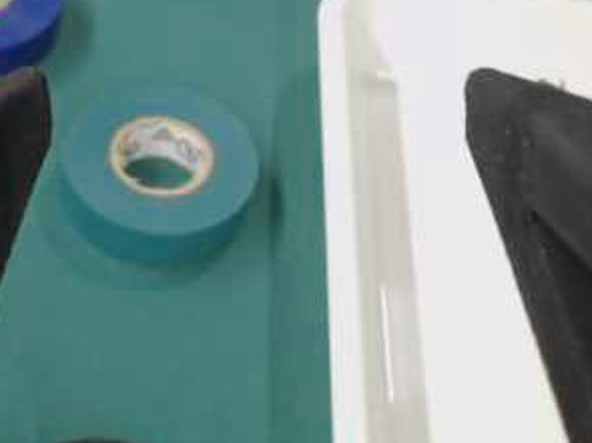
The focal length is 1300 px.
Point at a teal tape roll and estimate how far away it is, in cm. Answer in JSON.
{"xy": [147, 219], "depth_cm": 44.0}
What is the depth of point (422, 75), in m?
0.534
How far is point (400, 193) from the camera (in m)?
0.493
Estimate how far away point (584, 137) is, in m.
0.120
